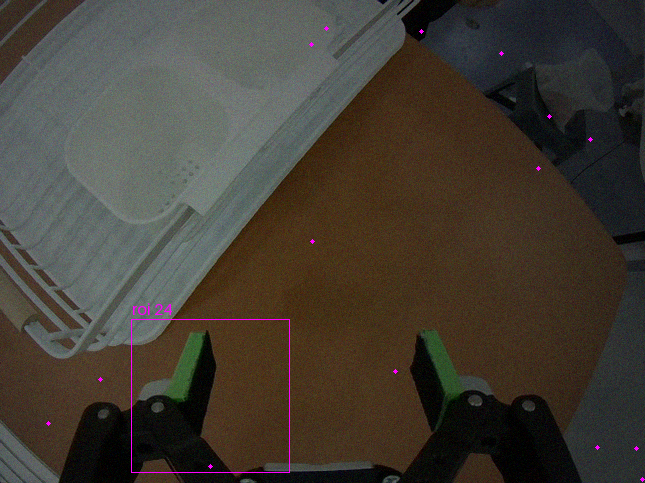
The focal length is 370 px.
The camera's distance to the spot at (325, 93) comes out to thirty centimetres.
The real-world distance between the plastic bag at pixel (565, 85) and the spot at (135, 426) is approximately one hundred twenty-four centimetres.
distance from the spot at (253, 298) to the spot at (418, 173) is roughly eighteen centimetres
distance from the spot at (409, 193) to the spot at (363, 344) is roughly fourteen centimetres
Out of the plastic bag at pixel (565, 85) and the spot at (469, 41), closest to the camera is the plastic bag at pixel (565, 85).
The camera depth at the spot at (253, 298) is twenty-nine centimetres.
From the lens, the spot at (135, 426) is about nine centimetres away.
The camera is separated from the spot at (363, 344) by thirty centimetres.
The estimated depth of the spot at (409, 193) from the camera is thirty-two centimetres.
